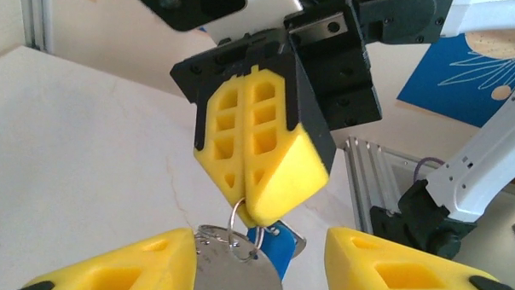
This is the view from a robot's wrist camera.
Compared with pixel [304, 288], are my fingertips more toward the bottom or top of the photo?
top
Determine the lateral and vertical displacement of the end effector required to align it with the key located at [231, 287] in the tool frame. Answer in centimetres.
1.2 centimetres left and 5.0 centimetres down
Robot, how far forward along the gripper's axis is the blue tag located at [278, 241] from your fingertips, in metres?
0.035 metres
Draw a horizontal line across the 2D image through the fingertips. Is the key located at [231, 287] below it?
yes
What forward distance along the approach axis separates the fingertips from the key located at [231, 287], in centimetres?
2.5 centimetres
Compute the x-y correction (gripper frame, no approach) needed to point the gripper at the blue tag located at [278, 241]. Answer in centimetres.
0.8 centimetres right and 3.5 centimetres down
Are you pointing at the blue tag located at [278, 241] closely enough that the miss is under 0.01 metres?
no
